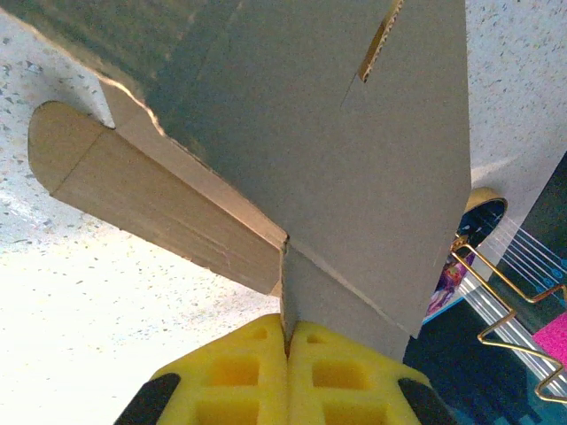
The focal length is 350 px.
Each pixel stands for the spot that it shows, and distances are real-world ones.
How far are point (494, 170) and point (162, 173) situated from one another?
362mm

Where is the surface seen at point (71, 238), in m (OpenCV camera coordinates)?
(-0.117, 0.015, 0.188)

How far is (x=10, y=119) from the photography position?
0.447 ft

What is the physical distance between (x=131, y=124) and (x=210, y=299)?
180mm

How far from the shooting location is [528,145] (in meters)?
0.380

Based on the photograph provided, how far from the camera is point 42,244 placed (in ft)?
0.599

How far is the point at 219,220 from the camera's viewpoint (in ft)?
0.752

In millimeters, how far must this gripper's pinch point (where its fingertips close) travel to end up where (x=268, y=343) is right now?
19

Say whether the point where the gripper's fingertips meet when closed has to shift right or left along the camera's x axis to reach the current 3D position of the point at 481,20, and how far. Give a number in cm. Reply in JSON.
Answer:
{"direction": "right", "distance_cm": 12.5}

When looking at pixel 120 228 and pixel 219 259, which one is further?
pixel 219 259

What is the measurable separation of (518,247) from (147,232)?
0.666 m

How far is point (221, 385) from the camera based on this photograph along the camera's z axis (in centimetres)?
7.0

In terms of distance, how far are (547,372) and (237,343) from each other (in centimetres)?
87.7

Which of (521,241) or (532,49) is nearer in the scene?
(532,49)

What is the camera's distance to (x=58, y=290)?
0.209 metres

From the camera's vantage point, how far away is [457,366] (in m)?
0.757

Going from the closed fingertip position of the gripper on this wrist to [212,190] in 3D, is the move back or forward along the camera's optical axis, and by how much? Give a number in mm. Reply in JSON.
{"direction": "forward", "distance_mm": 116}

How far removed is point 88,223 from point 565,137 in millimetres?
510

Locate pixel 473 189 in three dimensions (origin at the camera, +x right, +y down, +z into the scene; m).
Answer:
(0.217, -0.026, 0.390)

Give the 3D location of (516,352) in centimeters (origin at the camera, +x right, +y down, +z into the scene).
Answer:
(50.8, 30.7, 74.2)

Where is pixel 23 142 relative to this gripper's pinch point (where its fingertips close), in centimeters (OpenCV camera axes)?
(-11.1, -6.3, 5.1)

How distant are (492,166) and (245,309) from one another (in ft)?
0.998

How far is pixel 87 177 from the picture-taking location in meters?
0.166

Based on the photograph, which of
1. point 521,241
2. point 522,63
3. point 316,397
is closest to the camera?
point 316,397

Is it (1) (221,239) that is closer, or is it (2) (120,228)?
(2) (120,228)

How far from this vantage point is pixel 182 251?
23.4cm

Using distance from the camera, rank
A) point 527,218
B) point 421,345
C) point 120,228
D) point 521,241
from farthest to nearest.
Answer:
point 421,345 > point 521,241 > point 527,218 > point 120,228
